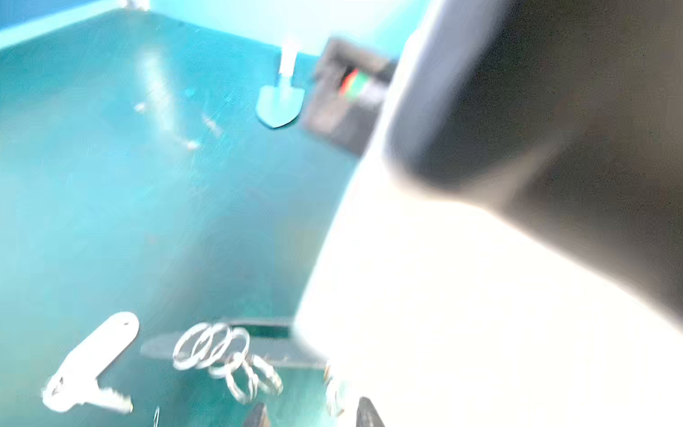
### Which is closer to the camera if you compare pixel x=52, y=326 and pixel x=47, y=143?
pixel x=52, y=326

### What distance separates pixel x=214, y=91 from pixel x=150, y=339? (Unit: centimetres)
33.7 centimetres

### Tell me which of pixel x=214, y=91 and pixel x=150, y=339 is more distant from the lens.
pixel x=214, y=91

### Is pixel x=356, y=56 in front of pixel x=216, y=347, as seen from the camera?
yes

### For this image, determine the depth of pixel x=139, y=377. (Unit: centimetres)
17.3 centimetres

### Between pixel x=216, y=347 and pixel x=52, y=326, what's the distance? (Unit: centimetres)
11.4 centimetres

